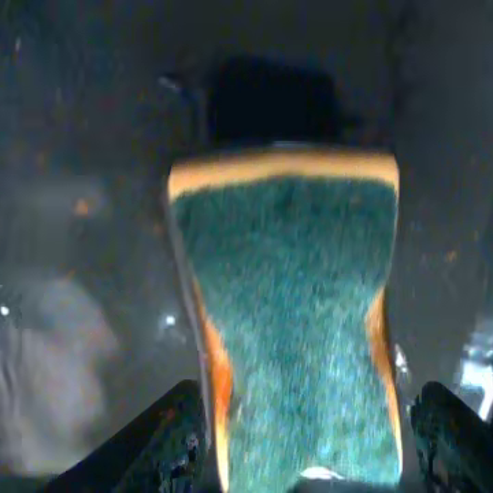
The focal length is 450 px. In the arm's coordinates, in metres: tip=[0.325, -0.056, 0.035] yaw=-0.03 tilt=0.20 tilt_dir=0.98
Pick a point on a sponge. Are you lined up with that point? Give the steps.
Sponge: pixel (286, 211)
Spot straight below the gripper: (303, 386)
Offset right in the picture ≈ -0.003 m
Offset up in the picture ≈ 0.040 m
Picture right, in the arm's axes = (cos(yaw), sin(yaw)) = (cos(-0.03), sin(-0.03)) = (1.000, -0.030)
Picture up, in the arm's axes = (-sin(yaw), cos(yaw)) = (0.030, 1.000)
Move = offset right × picture right + offset up × picture up = -0.003 × (1.000, -0.030) + 0.040 × (0.030, 1.000) = (-0.002, 0.040) m
Target = tip + move = (0.325, -0.056) + (-0.002, 0.040) = (0.323, -0.016) m
Length of the move = √((-0.002)² + 0.040²) = 0.040 m
Lined up (within 0.02 m)? 0.040 ≥ 0.02, so no
